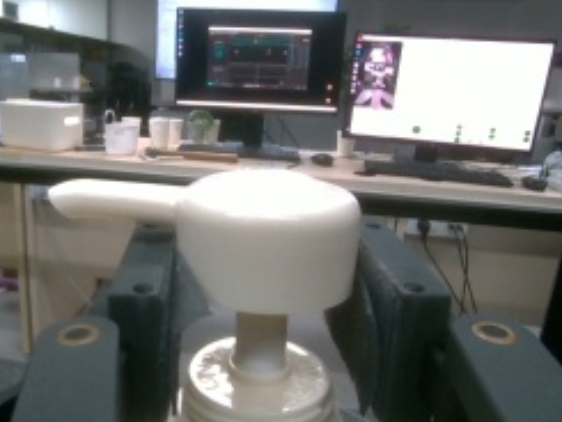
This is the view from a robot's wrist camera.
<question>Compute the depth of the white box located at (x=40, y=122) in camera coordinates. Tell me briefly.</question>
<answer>Estimated at 1.48 m.</answer>
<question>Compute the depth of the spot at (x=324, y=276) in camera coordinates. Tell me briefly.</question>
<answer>Estimated at 0.08 m.</answer>
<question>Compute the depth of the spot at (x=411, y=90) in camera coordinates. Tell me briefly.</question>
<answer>Estimated at 1.72 m.</answer>
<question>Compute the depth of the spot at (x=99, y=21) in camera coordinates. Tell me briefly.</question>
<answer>Estimated at 4.55 m.</answer>
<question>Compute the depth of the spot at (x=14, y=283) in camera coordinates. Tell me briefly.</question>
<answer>Estimated at 2.12 m.</answer>
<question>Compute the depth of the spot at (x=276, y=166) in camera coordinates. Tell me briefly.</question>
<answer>Estimated at 1.61 m.</answer>
